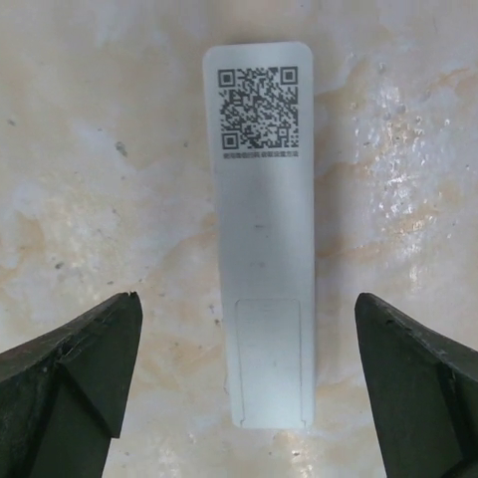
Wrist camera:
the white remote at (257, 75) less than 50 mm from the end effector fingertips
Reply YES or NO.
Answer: NO
